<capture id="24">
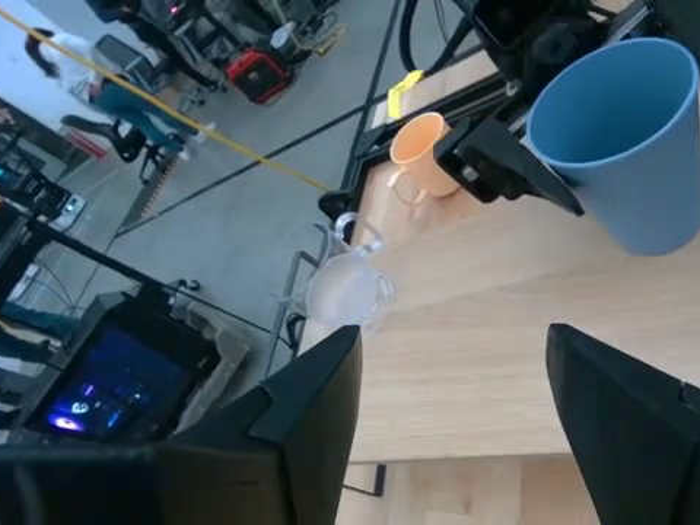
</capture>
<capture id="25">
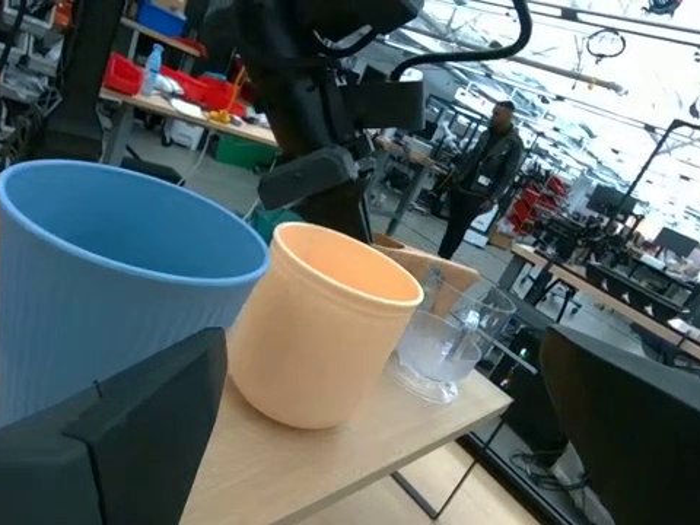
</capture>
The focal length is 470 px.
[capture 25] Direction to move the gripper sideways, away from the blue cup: right.
